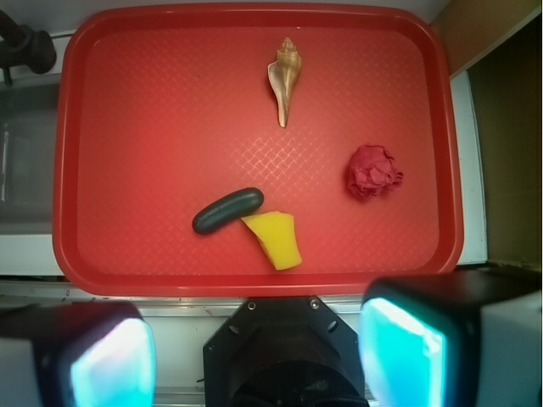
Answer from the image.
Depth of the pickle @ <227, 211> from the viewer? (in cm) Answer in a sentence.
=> The picture puts the pickle @ <227, 211> at a depth of 25.5 cm.
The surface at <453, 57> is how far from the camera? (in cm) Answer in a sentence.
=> Measured from the camera, the surface at <453, 57> is 26.7 cm away.
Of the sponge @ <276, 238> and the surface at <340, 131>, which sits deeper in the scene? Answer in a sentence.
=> Given the sponge @ <276, 238> and the surface at <340, 131>, the farther one from the lens is the surface at <340, 131>.
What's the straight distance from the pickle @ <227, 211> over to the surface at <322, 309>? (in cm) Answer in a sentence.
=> The segment joining the pickle @ <227, 211> and the surface at <322, 309> has a length of 12.3 cm.
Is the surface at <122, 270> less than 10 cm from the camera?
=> No
